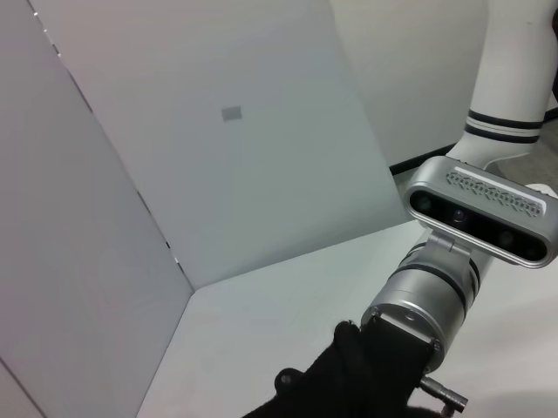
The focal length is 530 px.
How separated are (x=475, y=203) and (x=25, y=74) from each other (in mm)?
626

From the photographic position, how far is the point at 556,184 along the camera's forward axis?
6.281 feet

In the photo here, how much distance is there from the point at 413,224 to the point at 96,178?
49.0cm

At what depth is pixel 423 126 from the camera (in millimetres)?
2589

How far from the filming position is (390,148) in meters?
2.651

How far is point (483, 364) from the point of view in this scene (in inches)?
21.12

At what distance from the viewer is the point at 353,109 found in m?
0.823

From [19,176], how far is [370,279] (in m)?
0.473

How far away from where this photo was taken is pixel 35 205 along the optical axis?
643mm

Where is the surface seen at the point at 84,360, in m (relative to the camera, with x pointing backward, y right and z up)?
(-0.636, -0.224, -0.177)

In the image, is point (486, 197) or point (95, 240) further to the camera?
point (95, 240)

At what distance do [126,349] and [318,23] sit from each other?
1.754ft

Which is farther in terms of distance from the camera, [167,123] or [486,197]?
[167,123]

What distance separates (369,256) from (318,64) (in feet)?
0.988

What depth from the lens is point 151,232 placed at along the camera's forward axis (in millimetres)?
890

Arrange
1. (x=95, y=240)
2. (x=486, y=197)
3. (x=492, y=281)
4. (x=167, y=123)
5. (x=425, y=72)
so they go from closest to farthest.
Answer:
(x=486, y=197), (x=492, y=281), (x=95, y=240), (x=167, y=123), (x=425, y=72)

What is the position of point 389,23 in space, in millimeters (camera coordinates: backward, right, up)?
(-2397, 519, 847)

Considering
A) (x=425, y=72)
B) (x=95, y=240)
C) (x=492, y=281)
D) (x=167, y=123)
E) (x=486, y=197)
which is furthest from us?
(x=425, y=72)

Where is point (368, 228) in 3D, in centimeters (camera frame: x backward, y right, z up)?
(-89.7, 16.1, -2.9)

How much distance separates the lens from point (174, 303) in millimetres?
892

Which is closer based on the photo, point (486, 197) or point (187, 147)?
point (486, 197)

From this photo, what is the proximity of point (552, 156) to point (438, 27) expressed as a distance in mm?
763

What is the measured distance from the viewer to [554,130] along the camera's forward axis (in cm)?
228.5
